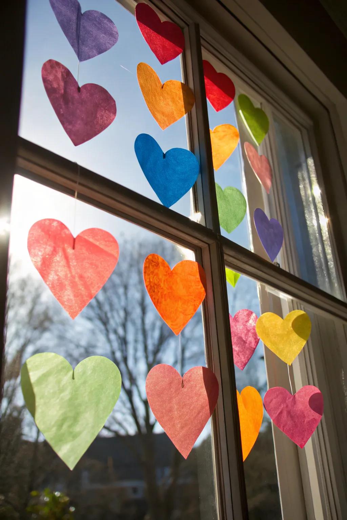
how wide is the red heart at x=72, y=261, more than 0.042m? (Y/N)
Y
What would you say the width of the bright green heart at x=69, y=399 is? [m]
0.105
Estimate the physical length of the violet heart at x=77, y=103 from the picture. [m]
0.096
